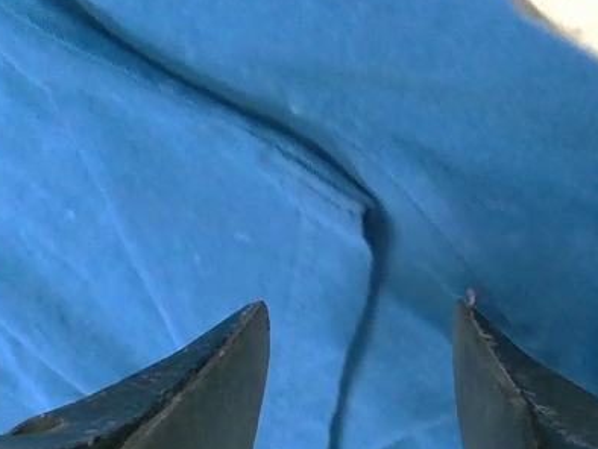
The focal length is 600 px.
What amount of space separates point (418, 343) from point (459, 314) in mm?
45

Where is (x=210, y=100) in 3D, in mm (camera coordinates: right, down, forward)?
(-23, -33, 165)

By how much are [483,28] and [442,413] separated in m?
0.118

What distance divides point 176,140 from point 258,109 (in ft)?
0.098

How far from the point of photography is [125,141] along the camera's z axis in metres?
0.186

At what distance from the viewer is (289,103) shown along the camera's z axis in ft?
0.510

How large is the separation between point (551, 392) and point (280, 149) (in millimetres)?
97

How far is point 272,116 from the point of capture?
16.0cm

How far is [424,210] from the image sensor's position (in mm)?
152

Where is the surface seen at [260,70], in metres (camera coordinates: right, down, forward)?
(-0.009, -0.039, 0.154)

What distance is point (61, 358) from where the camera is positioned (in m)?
0.265

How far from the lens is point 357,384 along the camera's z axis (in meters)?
0.193

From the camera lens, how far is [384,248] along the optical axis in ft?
0.538

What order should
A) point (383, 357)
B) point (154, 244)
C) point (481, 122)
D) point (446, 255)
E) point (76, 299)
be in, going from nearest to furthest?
point (481, 122), point (446, 255), point (383, 357), point (154, 244), point (76, 299)

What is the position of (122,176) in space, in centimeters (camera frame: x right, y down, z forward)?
(-5.4, -1.5, 19.4)

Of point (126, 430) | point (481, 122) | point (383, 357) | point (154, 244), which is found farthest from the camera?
point (154, 244)

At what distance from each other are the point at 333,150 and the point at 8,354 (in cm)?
20.8

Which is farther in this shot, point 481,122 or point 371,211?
point 371,211

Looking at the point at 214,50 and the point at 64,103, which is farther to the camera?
the point at 64,103

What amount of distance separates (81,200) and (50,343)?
82 millimetres

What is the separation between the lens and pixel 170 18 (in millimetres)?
160

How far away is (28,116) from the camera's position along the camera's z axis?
204mm

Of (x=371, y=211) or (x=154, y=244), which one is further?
(x=154, y=244)
